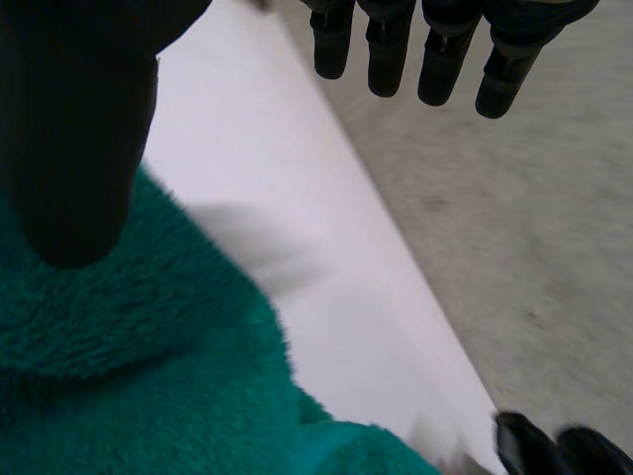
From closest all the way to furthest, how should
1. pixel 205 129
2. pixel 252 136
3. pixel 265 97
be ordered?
1. pixel 205 129
2. pixel 252 136
3. pixel 265 97

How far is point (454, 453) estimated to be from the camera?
1.255ft

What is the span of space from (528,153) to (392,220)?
0.21 m

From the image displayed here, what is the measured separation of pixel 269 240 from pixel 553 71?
449 mm

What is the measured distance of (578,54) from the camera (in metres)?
0.49

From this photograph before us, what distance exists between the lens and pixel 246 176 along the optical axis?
0.33 m

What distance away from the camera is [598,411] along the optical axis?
0.51 m

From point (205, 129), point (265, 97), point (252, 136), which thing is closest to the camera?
point (205, 129)

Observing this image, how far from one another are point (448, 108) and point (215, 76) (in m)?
0.35

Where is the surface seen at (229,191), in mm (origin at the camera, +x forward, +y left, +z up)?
(305, 65, 33)

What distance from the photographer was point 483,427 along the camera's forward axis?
485 millimetres

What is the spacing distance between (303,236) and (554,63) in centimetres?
41.5

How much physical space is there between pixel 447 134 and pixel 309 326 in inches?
15.83

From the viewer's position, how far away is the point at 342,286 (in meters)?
0.37

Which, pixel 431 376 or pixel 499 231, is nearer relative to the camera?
pixel 431 376

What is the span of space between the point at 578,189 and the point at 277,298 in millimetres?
438

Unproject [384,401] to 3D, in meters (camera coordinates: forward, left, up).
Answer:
(0.328, -0.060, -0.141)

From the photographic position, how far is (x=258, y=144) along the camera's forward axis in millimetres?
379

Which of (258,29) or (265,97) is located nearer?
(265,97)

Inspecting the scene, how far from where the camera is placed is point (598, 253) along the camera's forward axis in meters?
0.49

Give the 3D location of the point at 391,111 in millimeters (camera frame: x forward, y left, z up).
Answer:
(608, -122, 192)

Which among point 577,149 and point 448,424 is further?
point 577,149

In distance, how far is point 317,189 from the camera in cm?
44.0
